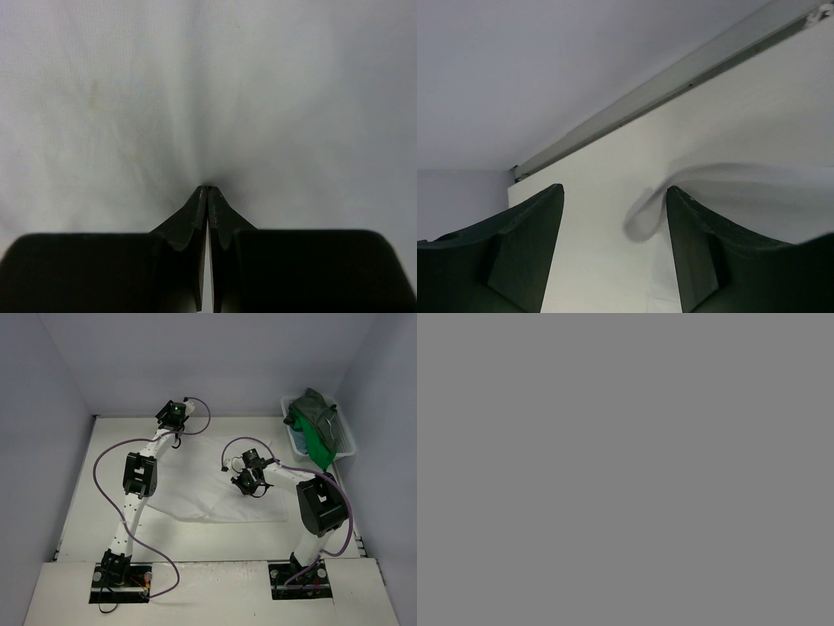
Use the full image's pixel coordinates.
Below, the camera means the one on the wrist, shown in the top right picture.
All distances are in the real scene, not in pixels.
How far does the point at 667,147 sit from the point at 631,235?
0.08 m

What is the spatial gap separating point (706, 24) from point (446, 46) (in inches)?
6.81

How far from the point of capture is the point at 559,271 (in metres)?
0.31

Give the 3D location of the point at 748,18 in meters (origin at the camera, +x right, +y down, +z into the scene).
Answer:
(0.080, -0.091, 0.161)

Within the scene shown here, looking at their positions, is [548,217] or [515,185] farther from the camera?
[515,185]

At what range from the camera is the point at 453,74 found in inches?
7.44

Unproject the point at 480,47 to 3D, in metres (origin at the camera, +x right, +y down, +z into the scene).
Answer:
(-0.094, -0.075, 0.166)

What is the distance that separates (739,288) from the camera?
0.06 m

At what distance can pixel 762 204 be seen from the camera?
0.474ft

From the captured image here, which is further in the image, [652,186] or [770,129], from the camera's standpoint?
[652,186]

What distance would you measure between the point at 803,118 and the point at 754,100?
0.091ft

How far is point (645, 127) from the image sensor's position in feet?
0.70

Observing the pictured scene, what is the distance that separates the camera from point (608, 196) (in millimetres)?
247

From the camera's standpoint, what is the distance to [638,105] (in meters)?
0.23

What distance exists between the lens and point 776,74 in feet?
0.46

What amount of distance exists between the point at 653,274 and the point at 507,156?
0.31m

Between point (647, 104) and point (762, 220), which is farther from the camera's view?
point (647, 104)
